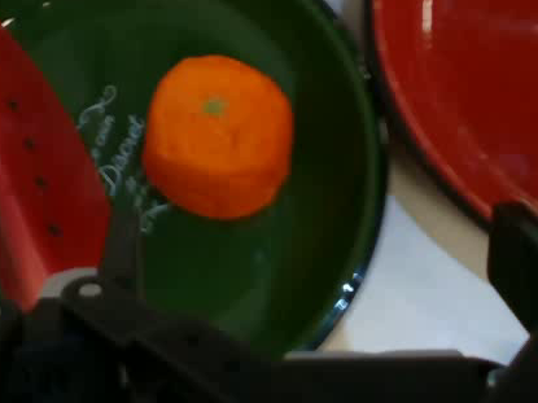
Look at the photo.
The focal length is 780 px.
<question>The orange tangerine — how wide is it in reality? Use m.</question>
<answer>0.056 m</answer>
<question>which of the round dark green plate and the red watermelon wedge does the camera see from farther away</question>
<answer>The round dark green plate</answer>
